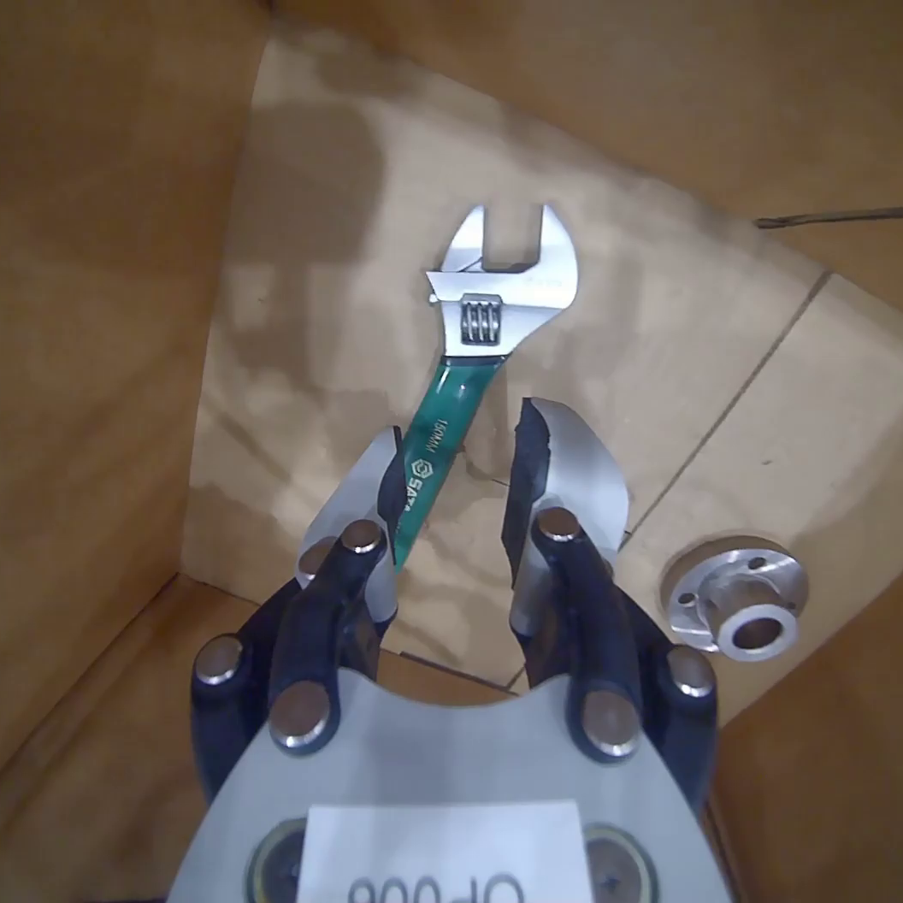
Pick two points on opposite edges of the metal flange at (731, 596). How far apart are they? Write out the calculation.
True size ≈ 4.7 cm
Opposite edges: (718, 652), (747, 535)
Apparent size = sqrt((747 - 718)^2 + (652 - 535)^2) = 121 px
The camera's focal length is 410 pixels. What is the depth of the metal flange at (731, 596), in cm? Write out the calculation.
Depth = focal length * true size / apparent size = 410 * 4.7 / 121 = 15.9 cm
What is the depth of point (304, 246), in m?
0.123
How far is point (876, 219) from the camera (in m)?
0.077
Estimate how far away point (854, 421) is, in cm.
13.3
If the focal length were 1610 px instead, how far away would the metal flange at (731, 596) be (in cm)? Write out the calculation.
Depth = focal length * true size / apparent size = 1610 * 4.7 / 121 = 62.5 cm
